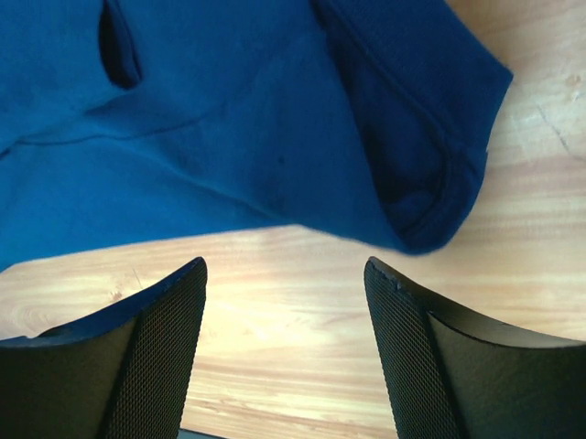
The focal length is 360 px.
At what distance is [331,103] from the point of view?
0.384 ft

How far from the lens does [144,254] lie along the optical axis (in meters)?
0.222

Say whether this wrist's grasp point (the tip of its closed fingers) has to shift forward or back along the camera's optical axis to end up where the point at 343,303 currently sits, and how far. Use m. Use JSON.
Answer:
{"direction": "forward", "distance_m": 0.034}

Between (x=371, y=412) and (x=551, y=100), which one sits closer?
(x=551, y=100)

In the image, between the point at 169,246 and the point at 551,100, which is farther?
the point at 169,246

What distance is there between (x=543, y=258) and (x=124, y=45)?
175 millimetres

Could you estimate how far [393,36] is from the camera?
0.338 feet

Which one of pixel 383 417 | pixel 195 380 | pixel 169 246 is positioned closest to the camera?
pixel 169 246

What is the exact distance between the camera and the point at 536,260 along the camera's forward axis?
0.434 feet

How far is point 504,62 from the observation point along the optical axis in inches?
3.98

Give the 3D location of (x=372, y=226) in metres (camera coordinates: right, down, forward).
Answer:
(0.030, 0.003, 0.129)

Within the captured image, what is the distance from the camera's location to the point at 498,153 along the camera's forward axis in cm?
11.6

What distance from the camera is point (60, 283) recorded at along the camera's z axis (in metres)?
0.289

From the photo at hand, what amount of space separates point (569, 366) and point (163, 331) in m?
0.088

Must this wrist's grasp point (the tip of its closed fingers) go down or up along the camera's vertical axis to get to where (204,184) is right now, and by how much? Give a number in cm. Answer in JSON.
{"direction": "up", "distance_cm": 3.4}

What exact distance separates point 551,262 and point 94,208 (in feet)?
0.718

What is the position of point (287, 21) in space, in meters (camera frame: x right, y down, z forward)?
(0.000, -0.062, 0.110)

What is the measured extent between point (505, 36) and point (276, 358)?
214 millimetres

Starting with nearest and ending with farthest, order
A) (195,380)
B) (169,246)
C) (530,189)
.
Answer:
(530,189) < (169,246) < (195,380)

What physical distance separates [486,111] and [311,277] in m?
0.108

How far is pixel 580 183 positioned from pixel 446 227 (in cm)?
4.2

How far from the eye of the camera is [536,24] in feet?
0.308

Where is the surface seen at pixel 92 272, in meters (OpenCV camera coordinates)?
(-0.144, 0.040, 0.258)

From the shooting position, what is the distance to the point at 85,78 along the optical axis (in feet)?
0.448

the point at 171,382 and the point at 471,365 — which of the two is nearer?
the point at 471,365

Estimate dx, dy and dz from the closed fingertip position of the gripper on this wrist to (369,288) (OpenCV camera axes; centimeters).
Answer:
(3.4, 0.9, -0.4)

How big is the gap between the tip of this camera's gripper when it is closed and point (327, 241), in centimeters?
2.5
